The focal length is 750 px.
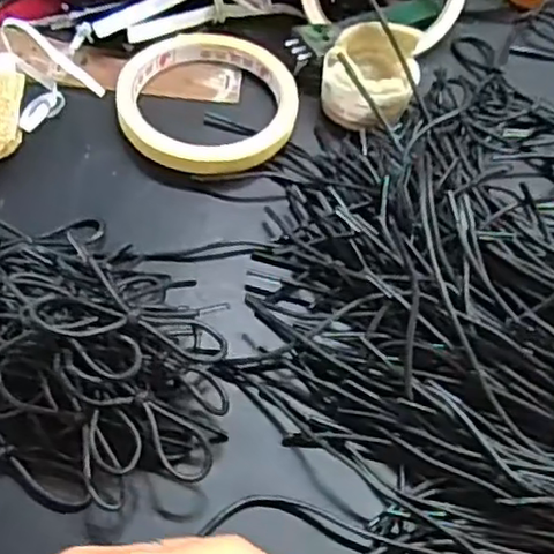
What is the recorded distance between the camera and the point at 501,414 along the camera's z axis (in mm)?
311

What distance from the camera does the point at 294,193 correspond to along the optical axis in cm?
37.9

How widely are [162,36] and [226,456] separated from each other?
0.242 m

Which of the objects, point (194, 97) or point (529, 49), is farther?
point (529, 49)

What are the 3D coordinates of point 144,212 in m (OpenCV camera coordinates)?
(-0.066, -0.032, 0.378)

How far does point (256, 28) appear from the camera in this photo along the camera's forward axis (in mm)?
455

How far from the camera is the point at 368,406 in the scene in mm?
322

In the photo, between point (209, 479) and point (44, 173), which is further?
point (44, 173)

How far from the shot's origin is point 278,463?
32.0 centimetres

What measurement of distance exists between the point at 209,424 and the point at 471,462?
109mm

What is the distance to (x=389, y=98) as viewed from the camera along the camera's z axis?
15.59 inches

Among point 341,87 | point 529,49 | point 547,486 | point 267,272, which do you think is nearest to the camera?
point 547,486

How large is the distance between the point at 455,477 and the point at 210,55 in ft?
0.862

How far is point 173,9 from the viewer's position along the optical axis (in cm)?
43.1

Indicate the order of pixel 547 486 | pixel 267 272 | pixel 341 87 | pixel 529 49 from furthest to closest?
1. pixel 529 49
2. pixel 341 87
3. pixel 267 272
4. pixel 547 486

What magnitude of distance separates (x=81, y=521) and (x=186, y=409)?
2.48 inches

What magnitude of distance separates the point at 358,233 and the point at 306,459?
0.107 m

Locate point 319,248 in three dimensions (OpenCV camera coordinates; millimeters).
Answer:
(20, -13, 361)

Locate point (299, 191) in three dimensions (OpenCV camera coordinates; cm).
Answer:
(1.1, -4.2, 37.9)

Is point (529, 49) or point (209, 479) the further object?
point (529, 49)

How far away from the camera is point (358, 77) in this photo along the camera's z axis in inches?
15.65

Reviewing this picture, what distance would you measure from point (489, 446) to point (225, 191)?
0.180 meters

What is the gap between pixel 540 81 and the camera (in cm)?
44.9
